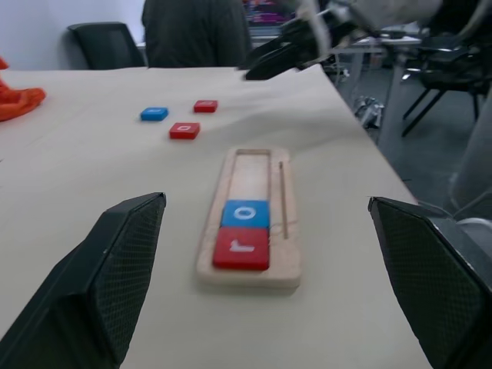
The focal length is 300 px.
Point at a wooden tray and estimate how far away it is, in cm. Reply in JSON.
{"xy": [282, 274], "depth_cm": 16.2}
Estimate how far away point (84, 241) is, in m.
0.07
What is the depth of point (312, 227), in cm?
21.9
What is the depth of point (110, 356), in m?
0.07
